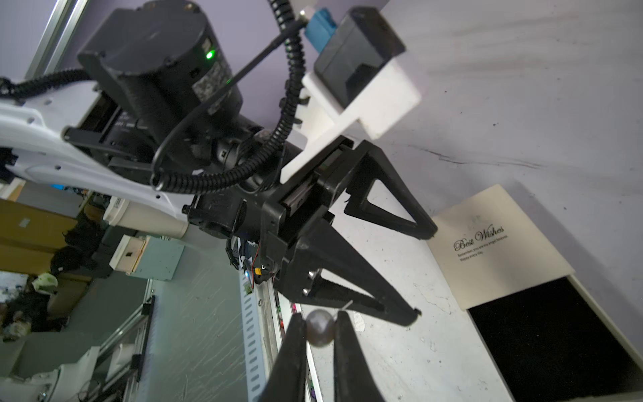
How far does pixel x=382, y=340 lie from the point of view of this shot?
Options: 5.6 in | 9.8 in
9.8 in
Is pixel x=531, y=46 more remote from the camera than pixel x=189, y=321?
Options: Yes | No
No
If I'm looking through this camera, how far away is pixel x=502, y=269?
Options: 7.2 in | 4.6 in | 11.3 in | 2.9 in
7.2 in
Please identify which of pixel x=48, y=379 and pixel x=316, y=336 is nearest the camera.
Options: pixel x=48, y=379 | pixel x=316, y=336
pixel x=316, y=336
